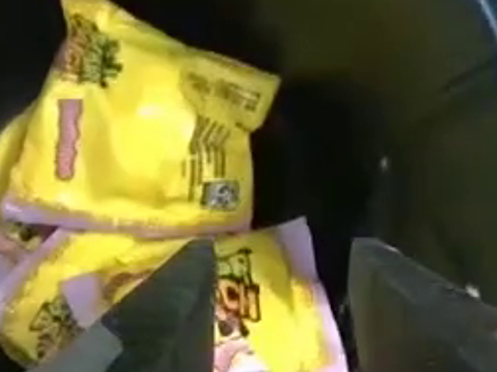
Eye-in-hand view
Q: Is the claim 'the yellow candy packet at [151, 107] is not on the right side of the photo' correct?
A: Yes.
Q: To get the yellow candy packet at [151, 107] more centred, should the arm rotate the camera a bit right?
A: No.
